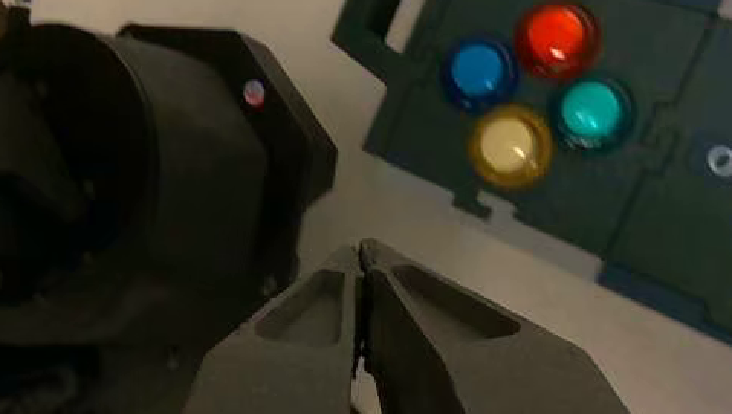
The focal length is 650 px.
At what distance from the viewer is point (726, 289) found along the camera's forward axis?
0.241m

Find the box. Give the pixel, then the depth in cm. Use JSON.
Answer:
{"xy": [679, 199], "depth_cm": 24.7}

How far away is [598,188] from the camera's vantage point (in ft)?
0.842

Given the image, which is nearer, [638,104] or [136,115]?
[136,115]

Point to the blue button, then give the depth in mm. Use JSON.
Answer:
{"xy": [477, 72], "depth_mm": 265}

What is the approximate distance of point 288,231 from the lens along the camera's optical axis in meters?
0.276

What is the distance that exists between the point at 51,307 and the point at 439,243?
0.207m

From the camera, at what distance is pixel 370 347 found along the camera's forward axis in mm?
129

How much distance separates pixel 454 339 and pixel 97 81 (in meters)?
0.180

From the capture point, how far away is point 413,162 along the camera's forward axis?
284 millimetres

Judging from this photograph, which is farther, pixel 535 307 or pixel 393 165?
pixel 535 307

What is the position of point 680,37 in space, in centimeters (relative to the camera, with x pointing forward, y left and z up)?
(24.7, -11.8, 6.4)

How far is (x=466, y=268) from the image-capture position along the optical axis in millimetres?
359

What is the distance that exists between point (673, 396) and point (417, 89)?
0.189 metres

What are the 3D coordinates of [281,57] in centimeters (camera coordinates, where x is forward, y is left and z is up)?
(40.4, 5.4, 9.5)

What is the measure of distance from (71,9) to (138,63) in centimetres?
30.0

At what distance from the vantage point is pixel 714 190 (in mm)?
243

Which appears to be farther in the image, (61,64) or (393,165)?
(393,165)

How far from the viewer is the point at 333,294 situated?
108mm
